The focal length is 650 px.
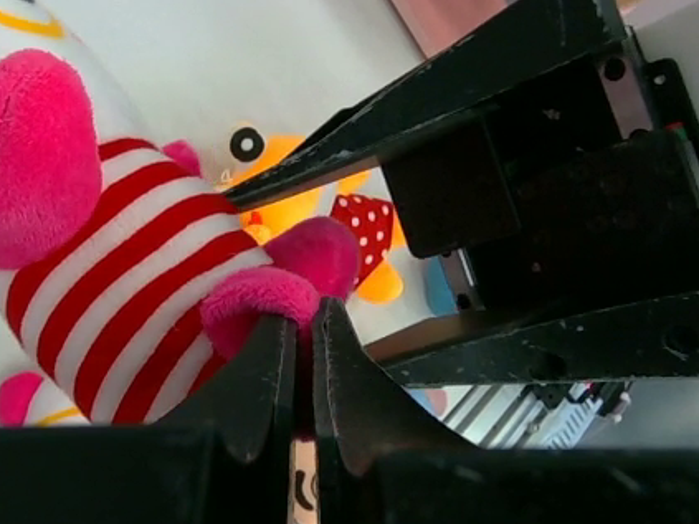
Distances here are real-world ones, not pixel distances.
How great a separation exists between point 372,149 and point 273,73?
1.674 feet

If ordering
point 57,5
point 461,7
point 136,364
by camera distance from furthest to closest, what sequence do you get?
1. point 461,7
2. point 57,5
3. point 136,364

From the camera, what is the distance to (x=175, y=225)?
0.497 feet

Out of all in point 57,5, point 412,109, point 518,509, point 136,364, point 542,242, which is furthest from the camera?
point 57,5

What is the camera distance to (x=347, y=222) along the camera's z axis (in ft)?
1.878

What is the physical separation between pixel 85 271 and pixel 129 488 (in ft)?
0.410

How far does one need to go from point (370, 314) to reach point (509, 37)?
48.5 centimetres

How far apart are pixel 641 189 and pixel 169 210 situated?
12.0 cm

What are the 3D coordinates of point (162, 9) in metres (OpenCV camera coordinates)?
(-0.181, -0.245, 0.601)

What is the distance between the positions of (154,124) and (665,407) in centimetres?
70.7

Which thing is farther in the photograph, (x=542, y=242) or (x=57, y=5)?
(x=57, y=5)

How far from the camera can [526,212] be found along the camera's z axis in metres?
0.196

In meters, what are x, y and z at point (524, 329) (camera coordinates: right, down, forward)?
(0.046, 0.018, 0.175)

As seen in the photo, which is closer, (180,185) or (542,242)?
(180,185)

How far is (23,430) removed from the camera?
34mm

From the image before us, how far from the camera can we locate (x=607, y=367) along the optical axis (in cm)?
17.1

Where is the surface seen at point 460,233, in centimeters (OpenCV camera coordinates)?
(3.6, -0.9, 21.4)

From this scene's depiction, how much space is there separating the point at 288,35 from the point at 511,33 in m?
0.556

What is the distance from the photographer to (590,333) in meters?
0.170

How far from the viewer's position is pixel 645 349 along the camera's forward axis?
0.166m

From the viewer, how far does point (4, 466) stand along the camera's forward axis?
32mm

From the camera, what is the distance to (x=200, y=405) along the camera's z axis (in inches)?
3.33

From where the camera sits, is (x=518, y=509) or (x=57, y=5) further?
(x=57, y=5)
